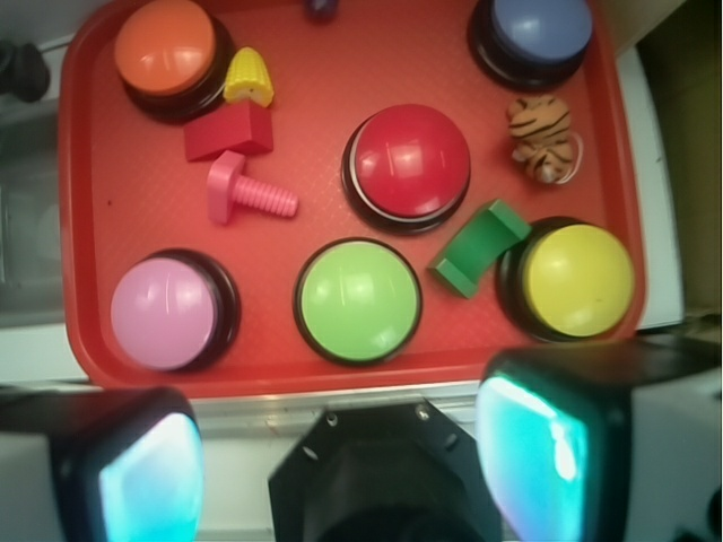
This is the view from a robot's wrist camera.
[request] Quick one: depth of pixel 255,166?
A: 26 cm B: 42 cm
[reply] A
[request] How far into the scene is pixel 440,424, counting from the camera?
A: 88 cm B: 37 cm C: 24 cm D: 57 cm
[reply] C
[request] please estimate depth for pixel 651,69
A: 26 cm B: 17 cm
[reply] A
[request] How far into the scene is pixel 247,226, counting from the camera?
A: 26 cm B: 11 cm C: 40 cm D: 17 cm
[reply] A
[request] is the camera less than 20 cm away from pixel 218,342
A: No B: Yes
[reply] A
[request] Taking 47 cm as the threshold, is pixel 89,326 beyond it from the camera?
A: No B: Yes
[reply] A
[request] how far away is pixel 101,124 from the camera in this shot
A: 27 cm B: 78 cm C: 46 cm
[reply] A
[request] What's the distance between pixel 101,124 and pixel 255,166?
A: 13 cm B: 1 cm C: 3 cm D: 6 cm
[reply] A
